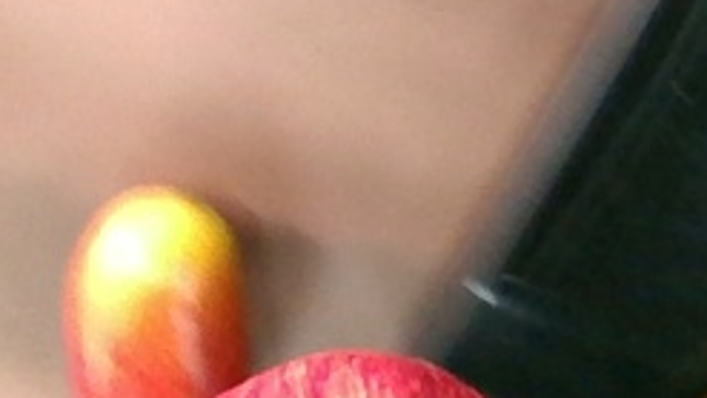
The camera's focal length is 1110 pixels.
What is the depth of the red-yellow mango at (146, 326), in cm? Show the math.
Physical size ≈ 6.3 cm
Edge pixels: (63, 333), (246, 318)
Apparent size = √((246 - 63)² + (333 - 318)²) = 184 px
Depth = focal length × physical size / apparent size = 1110 × 6.3 / 184 = 38.0 cm
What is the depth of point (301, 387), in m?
0.149
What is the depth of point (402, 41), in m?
0.382
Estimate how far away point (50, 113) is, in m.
0.408
